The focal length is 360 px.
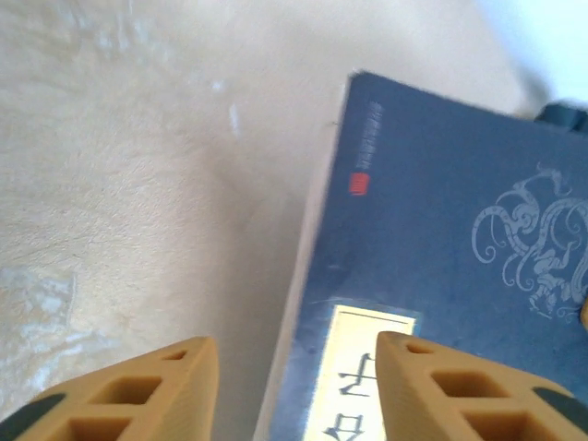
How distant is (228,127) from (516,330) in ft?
0.47

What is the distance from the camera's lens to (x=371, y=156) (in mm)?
119

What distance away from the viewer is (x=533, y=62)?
471 millimetres

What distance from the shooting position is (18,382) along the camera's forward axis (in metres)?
0.11

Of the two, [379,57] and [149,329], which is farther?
[379,57]

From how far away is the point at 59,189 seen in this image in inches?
4.66

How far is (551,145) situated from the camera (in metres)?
0.13

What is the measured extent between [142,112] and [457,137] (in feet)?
0.38

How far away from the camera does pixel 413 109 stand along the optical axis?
12.2 centimetres

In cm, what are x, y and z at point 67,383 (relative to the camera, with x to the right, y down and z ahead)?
(-4.4, 3.2, 6.9)

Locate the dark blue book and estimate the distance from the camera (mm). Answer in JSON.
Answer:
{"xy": [441, 203], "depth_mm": 126}

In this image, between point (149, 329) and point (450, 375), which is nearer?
point (450, 375)

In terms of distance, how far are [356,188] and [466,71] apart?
278 mm

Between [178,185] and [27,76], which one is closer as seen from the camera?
[27,76]

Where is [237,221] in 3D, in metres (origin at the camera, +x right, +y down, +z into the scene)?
(-0.026, 0.001, 0.163)

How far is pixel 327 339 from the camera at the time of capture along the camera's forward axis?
4.71 inches

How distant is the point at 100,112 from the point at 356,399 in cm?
13.5

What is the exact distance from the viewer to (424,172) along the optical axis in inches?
4.87
